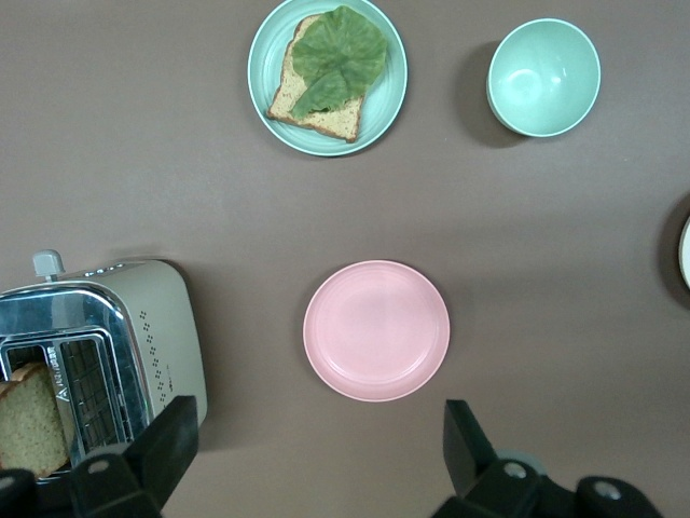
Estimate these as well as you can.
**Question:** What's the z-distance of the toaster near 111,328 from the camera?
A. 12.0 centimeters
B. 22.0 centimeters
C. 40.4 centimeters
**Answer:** C

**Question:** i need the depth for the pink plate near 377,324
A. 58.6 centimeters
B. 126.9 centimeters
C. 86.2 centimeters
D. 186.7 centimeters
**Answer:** A

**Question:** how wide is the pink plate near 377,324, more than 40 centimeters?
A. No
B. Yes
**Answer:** A

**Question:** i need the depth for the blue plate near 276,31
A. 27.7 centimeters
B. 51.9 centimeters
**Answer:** B

